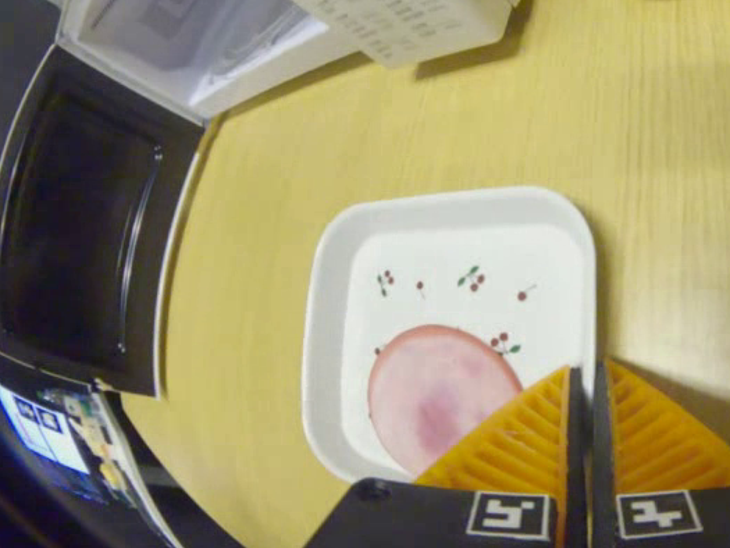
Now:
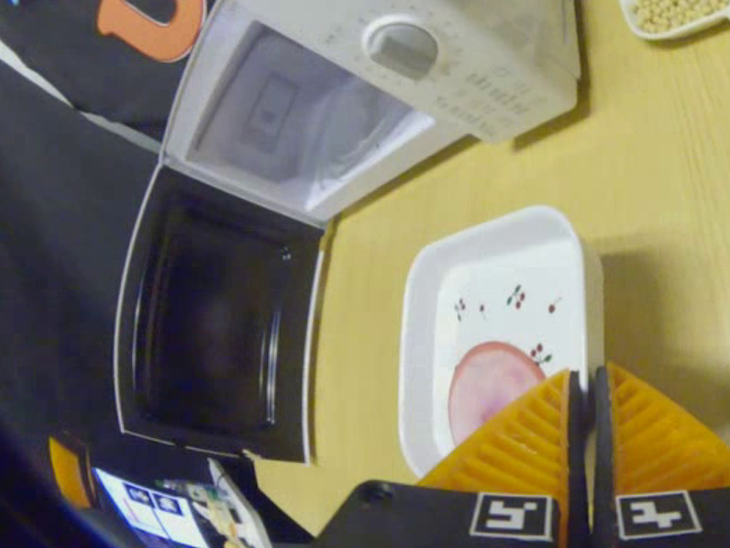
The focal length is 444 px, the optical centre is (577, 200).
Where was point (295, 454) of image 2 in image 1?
[146, 386]
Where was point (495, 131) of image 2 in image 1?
[392, 52]
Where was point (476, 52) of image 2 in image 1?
out of view
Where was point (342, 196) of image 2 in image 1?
[227, 95]
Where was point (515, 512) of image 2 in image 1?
on the gripper
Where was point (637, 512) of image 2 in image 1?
on the gripper
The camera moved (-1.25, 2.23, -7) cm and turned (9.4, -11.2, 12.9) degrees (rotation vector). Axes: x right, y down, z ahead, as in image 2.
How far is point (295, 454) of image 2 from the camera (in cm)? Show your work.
Same point in image 1: (146, 386)
Lens distortion: too large to triangulate
Depth by eye ≈ 35.4 cm
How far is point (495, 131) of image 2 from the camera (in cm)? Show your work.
Same point in image 1: (392, 52)
Lens distortion: too large to triangulate
Depth by eye ≈ 32.0 cm
